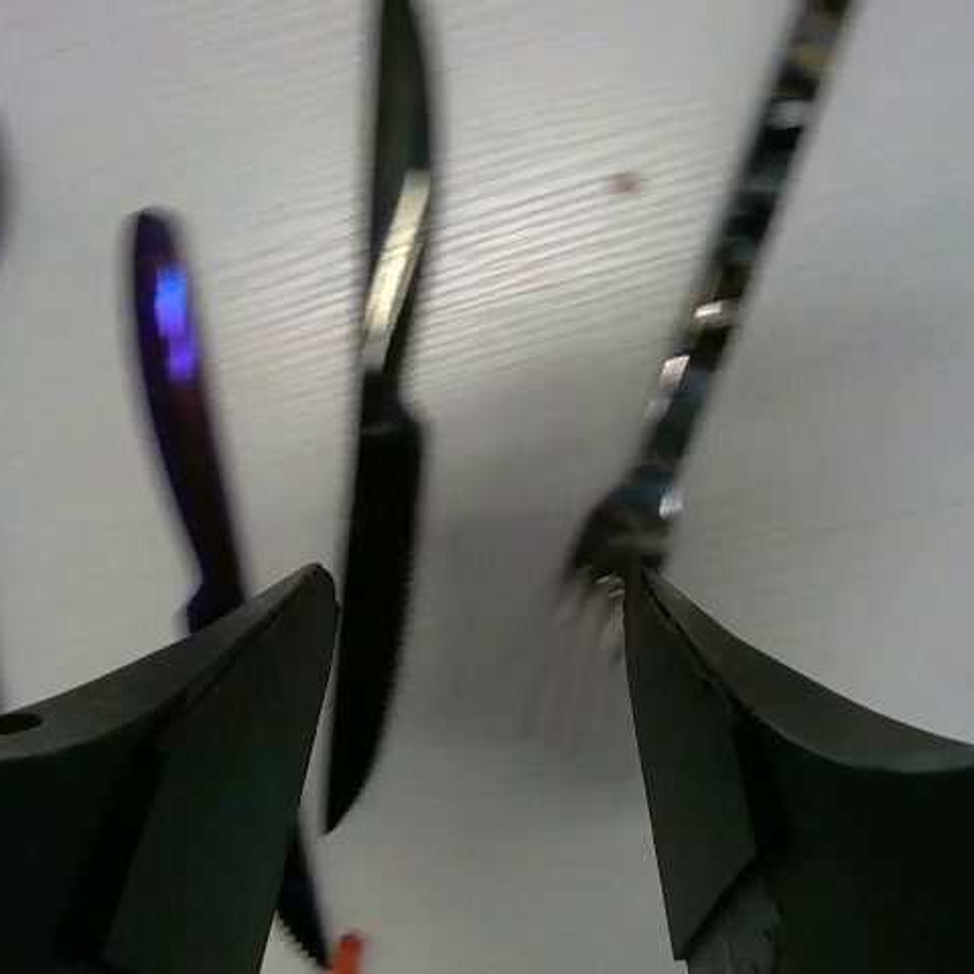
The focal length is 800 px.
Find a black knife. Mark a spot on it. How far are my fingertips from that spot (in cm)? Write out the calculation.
Where the fingertips would meet: pixel (478, 588), depth: about 14.9 cm
Black knife: pixel (386, 475), depth: about 20.2 cm
Forward = object depth - fingertip depth = 20.2 - 14.9 = 5.3 cm
Right of the fingertips: about -2.5 cm
Down from the fingertips: about -2.3 cm
Distance = sqrt(forward^2 + right^2 + down^2) = sqrt(5.3^2 + (-2.5)^2 + (-2.3)^2) = 6.3 cm
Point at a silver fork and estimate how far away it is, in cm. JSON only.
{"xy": [630, 526], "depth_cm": 20.3}
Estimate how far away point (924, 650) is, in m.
0.207
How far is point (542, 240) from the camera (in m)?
0.191
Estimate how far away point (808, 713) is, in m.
0.082
